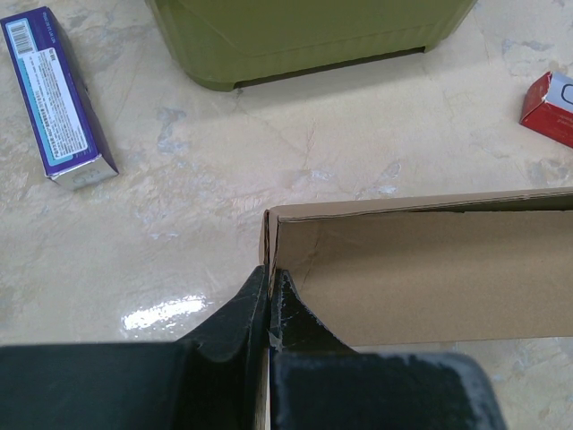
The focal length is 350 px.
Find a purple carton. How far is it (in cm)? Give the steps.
Location: (72, 143)
Edges: (27, 108), (86, 87)
Size in the image = √((86 − 27)² + (108 − 87)²) = 63 px
Actual size ≈ 5.8 cm
Depth = focal length × actual size / size in the image = 350 × 5.8 / 63 = 32.2 cm
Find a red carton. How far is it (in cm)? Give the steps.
Location: (548, 107)
Edges: (546, 73), (546, 135)
Size in the image = 135 − 73 = 62 px
Actual size ≈ 6.7 cm
Depth = focal length × actual size / size in the image = 350 × 6.7 / 62 = 37.8 cm
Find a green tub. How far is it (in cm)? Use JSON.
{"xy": [227, 42], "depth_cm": 30.4}
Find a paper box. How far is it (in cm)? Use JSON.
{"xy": [472, 266], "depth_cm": 16.3}
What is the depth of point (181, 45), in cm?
31.7
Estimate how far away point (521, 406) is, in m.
0.313
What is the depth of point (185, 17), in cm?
27.8
